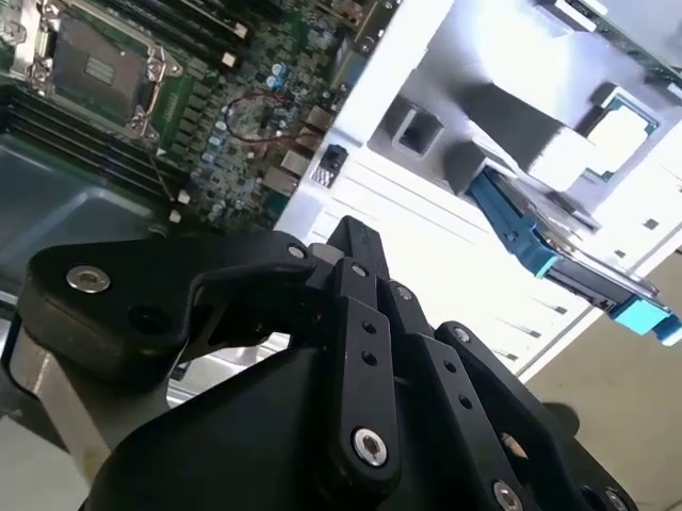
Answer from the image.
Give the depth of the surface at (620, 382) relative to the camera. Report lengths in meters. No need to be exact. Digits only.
1.71
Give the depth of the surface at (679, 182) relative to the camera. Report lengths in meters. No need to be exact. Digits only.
0.38
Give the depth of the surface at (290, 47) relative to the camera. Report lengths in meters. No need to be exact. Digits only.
0.30
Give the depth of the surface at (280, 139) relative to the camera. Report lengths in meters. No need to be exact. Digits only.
0.32
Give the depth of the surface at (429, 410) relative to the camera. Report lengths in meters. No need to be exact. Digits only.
0.08
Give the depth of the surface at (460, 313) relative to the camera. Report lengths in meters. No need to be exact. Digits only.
0.46
